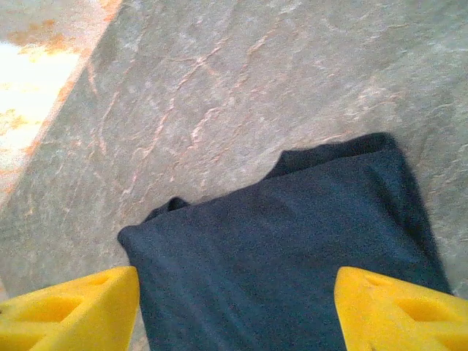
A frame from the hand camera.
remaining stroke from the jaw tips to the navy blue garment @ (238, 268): 3.8in
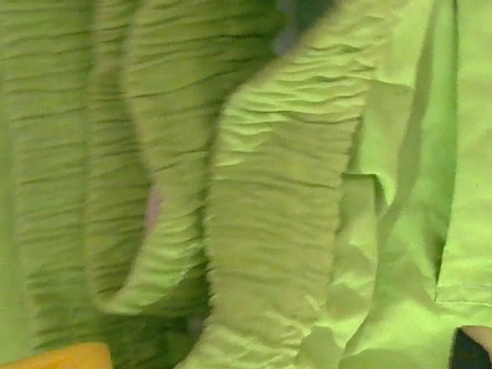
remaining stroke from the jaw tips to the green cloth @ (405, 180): 3.4in
